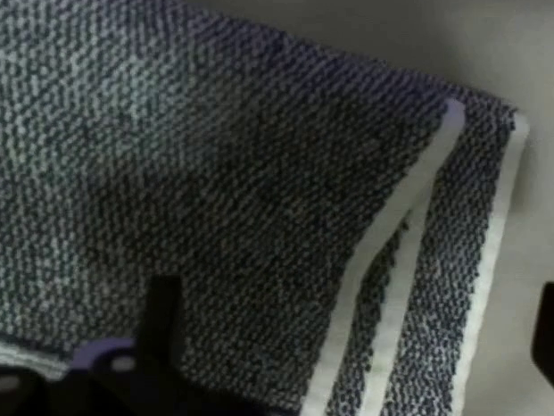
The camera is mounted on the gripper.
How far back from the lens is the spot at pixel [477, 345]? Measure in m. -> 0.277 meters from the camera.
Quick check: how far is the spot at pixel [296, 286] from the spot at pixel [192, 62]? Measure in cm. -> I get 8.5 centimeters.
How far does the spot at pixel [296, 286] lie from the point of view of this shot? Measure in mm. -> Looks like 232 millimeters.
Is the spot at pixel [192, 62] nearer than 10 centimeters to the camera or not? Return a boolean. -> false
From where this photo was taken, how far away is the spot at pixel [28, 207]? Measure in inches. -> It's 7.8 inches away.
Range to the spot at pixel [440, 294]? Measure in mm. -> Around 260 millimeters.
